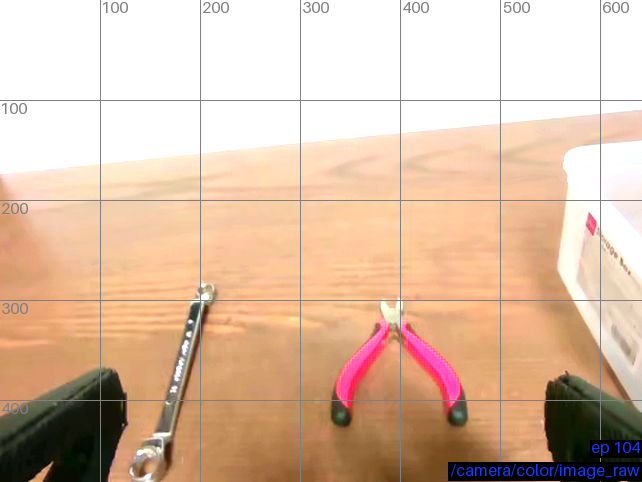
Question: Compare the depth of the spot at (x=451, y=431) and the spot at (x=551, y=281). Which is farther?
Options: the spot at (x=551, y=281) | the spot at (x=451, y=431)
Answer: the spot at (x=551, y=281)

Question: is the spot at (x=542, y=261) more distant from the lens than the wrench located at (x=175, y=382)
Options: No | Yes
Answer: Yes

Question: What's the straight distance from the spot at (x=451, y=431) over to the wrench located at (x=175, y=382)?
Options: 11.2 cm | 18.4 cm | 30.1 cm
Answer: 18.4 cm

